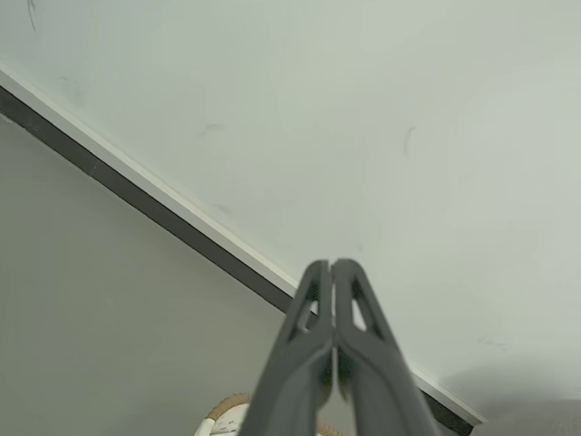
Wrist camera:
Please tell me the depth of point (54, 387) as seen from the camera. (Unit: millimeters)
485 millimeters.
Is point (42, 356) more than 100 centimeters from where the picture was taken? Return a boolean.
False
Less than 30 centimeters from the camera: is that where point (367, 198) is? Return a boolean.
False
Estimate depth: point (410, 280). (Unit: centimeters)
68.3 centimeters.
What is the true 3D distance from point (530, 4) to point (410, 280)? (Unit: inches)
15.8 inches.
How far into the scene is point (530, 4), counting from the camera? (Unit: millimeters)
457 millimeters.
